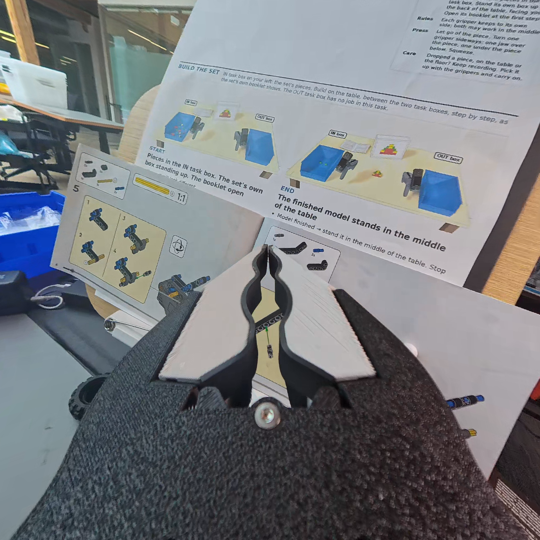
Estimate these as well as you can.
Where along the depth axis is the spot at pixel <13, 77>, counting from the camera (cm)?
280.1 cm.

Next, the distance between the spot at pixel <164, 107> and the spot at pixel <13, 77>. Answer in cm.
460.5 cm.

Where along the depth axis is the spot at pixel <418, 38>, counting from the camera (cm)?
15.7 cm.

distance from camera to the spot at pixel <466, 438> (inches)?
5.5 in.

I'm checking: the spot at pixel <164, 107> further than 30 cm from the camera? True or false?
False.

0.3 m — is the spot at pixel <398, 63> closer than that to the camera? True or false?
True.

